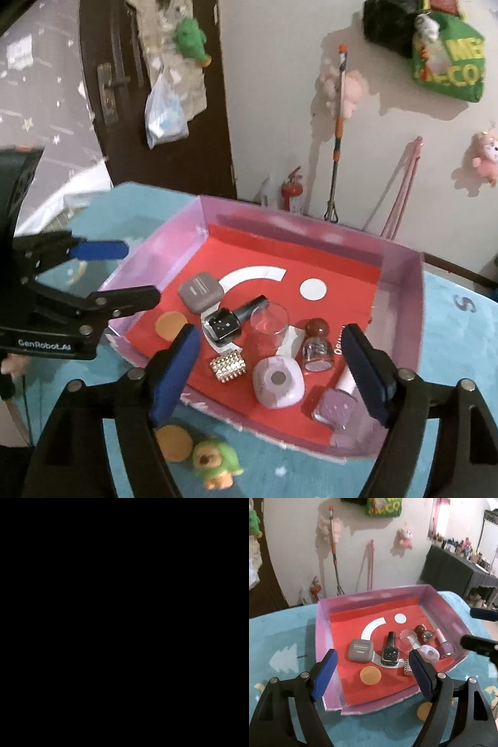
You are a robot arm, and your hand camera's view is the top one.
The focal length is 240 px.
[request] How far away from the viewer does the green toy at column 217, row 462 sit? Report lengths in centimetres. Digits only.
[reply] 12.6
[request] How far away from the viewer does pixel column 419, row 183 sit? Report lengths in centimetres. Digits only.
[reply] 91.4
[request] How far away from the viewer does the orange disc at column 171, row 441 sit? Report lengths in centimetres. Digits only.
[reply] 15.2
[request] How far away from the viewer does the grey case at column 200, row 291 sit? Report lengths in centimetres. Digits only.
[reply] 27.2
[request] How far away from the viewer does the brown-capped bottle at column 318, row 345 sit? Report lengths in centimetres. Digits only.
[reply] 19.7
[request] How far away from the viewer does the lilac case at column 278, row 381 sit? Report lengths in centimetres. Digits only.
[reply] 18.0
